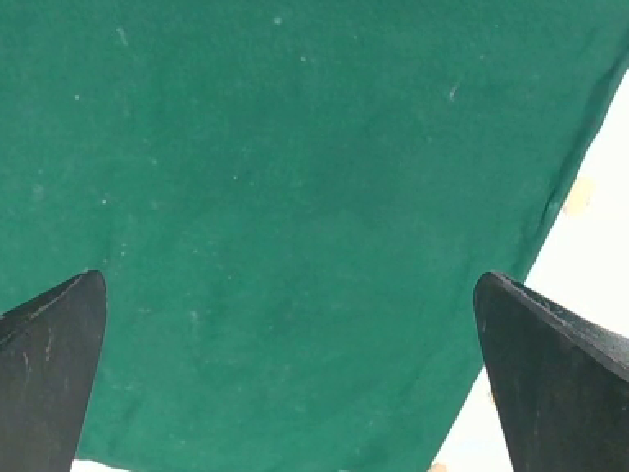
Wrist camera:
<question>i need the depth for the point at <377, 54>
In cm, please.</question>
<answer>23.9 centimetres</answer>
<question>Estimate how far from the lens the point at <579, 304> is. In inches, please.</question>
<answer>12.0 inches</answer>
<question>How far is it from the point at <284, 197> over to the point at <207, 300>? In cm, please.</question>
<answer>7.0 centimetres</answer>
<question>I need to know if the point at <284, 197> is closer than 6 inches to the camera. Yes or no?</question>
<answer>no</answer>
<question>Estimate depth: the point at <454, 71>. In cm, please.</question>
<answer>24.1 centimetres</answer>
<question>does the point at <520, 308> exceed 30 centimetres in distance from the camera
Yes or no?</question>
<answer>no</answer>
